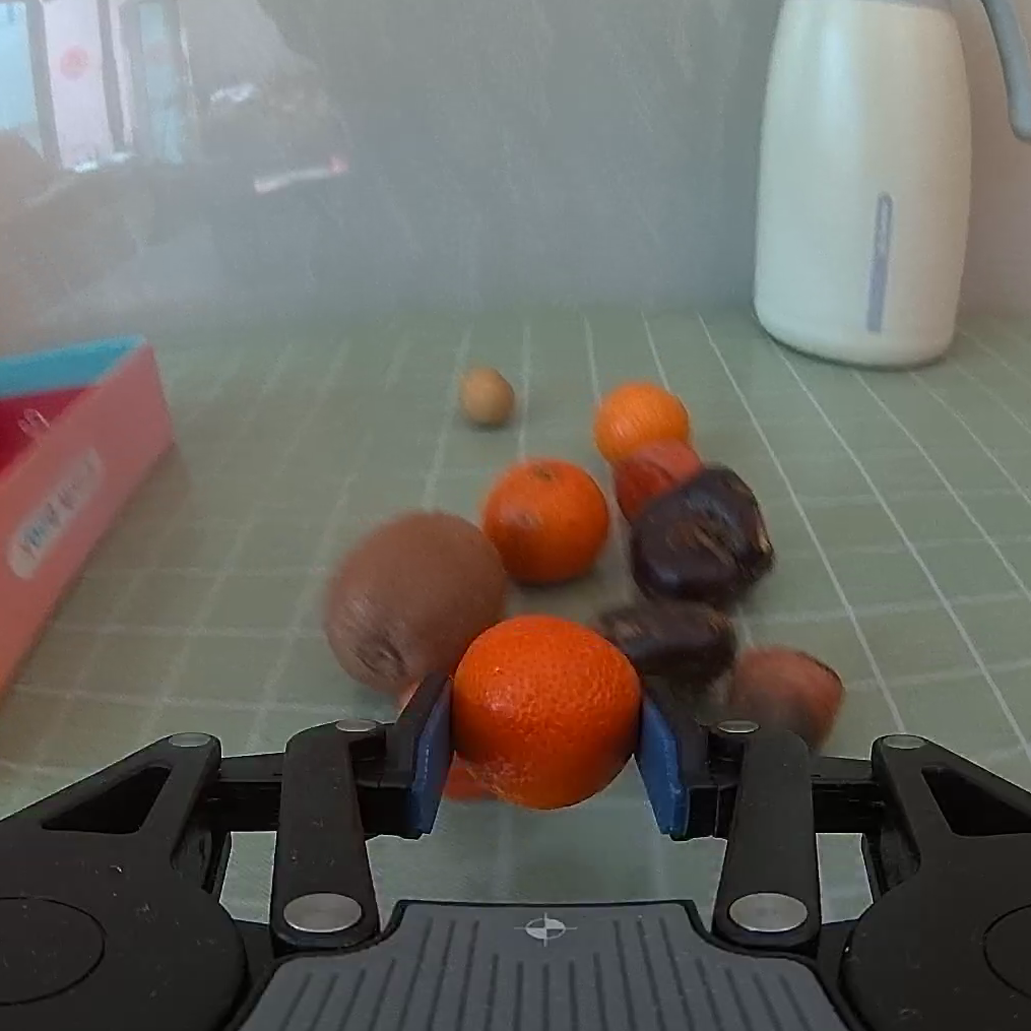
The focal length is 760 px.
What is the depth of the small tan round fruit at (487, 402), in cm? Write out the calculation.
Actual span ≈ 2.9 cm
Endpoints: (487, 367), (487, 429)
Span in the image = 429 − 367 = 62 px
Distance from the camera = focal length × actual span / span in the image = 760 × 2.9 / 62 = 35.5 cm
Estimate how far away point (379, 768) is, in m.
0.10
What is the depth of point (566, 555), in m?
0.24
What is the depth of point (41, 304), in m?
0.51
